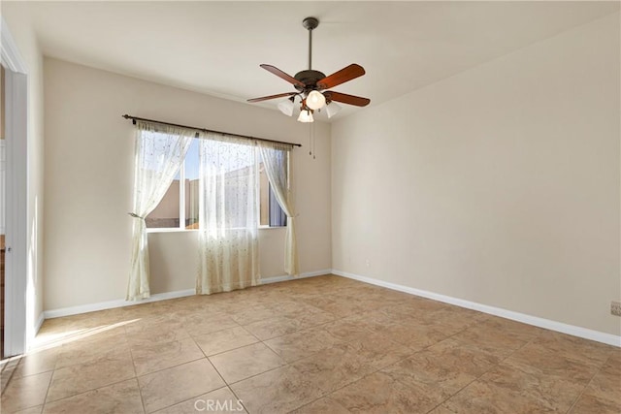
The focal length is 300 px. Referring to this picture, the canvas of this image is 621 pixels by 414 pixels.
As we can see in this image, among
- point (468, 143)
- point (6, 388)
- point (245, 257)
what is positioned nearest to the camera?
point (6, 388)

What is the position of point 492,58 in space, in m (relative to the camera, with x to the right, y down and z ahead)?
(2.15, -1.75, 3.52)

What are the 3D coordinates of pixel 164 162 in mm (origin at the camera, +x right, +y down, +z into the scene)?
(-2006, -613, 4098)

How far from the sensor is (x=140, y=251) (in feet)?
12.6

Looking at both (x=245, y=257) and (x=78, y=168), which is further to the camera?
(x=245, y=257)

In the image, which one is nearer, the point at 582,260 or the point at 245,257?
the point at 582,260

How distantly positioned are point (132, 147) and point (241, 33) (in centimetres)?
211

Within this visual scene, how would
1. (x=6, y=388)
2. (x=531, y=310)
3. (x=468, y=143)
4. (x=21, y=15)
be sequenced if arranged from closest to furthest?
(x=6, y=388), (x=21, y=15), (x=531, y=310), (x=468, y=143)

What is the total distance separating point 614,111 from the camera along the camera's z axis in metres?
2.74

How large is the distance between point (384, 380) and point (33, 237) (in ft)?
11.2

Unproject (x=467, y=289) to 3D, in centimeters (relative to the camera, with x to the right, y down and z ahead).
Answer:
(200, 105, 380)

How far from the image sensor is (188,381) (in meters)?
2.14

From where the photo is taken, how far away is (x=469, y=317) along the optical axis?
345 cm

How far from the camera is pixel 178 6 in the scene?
2.63 meters

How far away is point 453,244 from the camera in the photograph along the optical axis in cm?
396

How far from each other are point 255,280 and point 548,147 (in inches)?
166

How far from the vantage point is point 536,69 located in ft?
10.5

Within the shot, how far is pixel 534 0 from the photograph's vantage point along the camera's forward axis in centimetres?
256

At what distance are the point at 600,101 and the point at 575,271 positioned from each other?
65.0 inches

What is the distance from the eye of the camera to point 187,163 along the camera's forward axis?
4.43 meters

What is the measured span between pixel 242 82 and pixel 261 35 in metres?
1.19

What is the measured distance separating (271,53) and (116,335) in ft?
11.1

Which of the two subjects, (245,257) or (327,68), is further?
(245,257)
